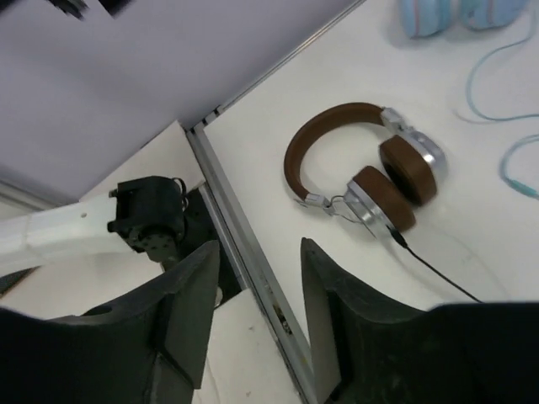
To hold on to the pink-and-blue cat-ear headphones at 424,17 with a single half-width crop, which side should I cut away, left or right?
left
If the gripper moved right, as seen from its wrist camera, would that carry it toward the brown headband at 354,113?
yes
